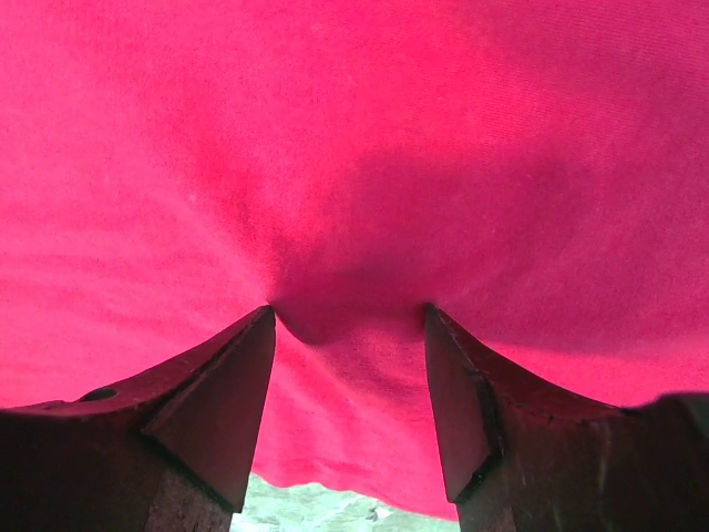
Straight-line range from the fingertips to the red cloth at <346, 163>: 54 mm.
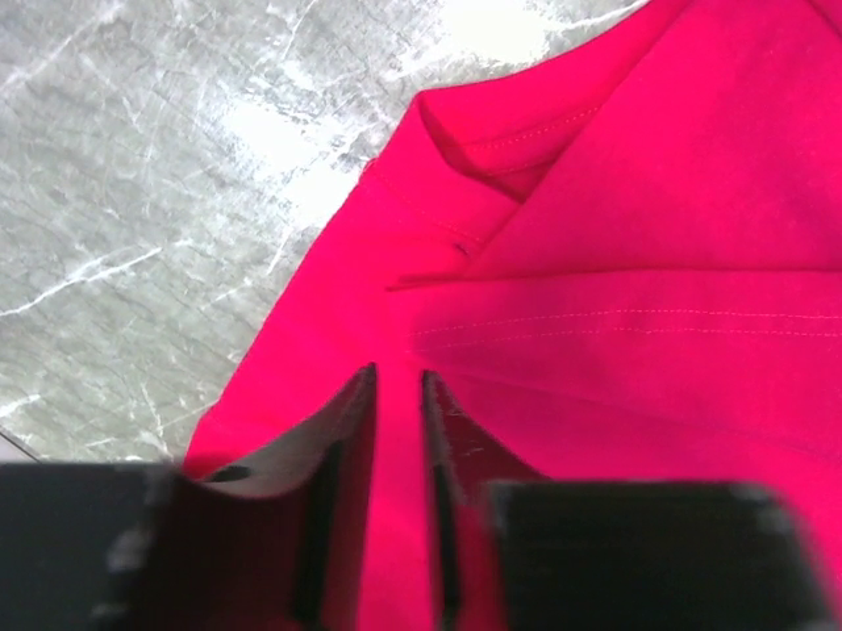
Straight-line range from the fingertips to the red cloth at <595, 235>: 78 mm.
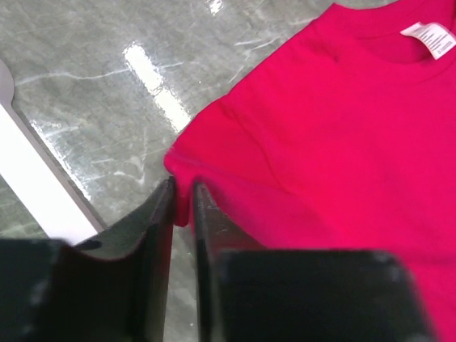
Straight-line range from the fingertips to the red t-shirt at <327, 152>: 175 mm.
